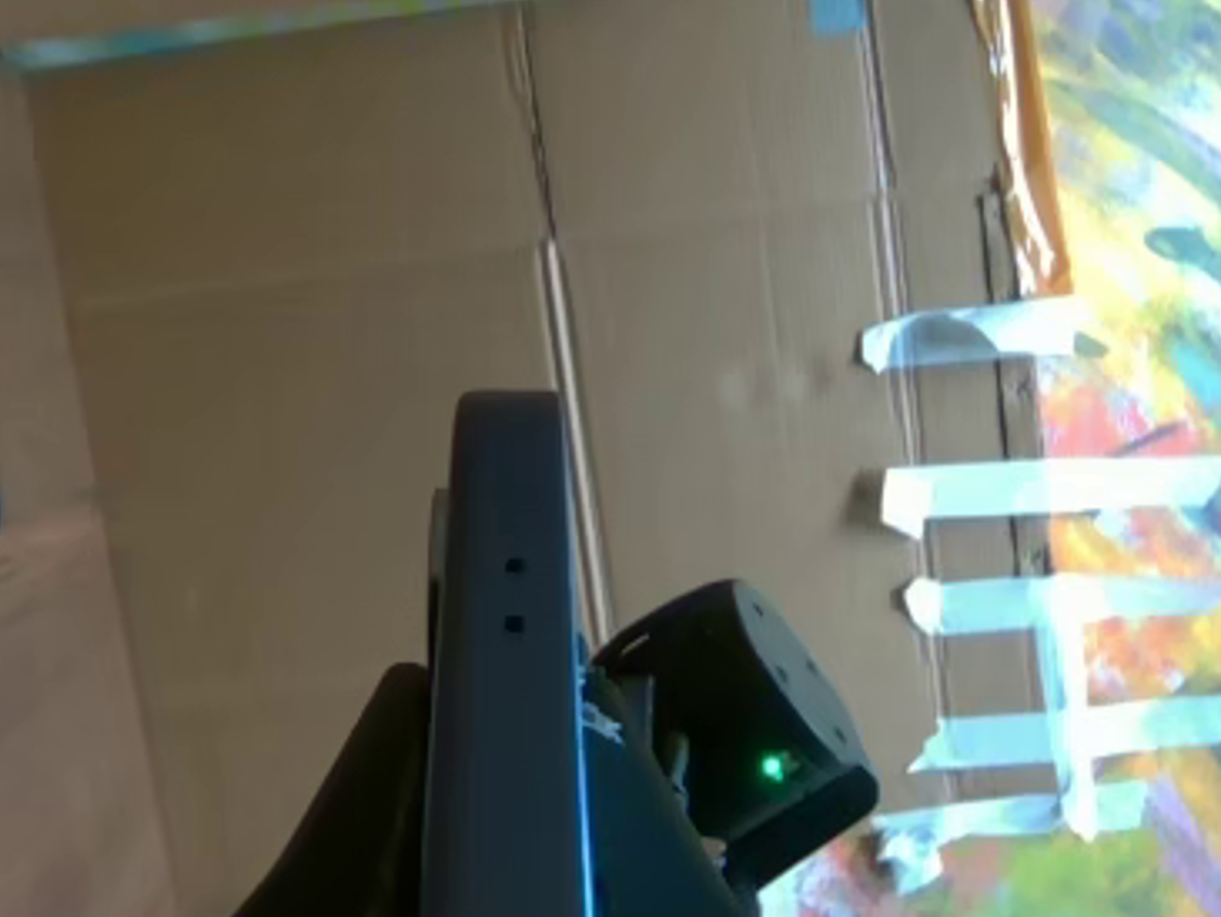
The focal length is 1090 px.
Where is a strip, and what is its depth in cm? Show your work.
Location: (1075, 483)
Edges: (880, 503), (1218, 486)
Apparent span = sqrt((1218 - 880)^2 + (503 - 486)^2) = 338 px
True span: about 31.7 cm
Distance from the camera = focal length * true span / apparent span = 1090 * 31.7 / 338 = 102.2 cm
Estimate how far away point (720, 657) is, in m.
0.280
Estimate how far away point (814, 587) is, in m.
0.997
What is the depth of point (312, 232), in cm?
96.2
